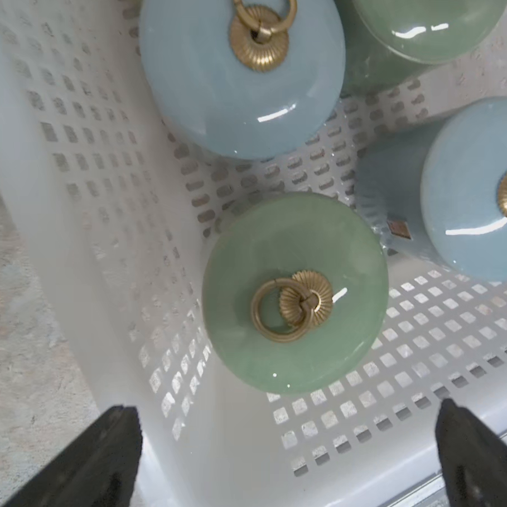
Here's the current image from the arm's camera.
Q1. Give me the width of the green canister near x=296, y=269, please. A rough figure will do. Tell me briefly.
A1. Close to 8 cm.

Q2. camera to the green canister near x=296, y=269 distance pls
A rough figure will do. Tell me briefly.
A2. About 15 cm from the camera.

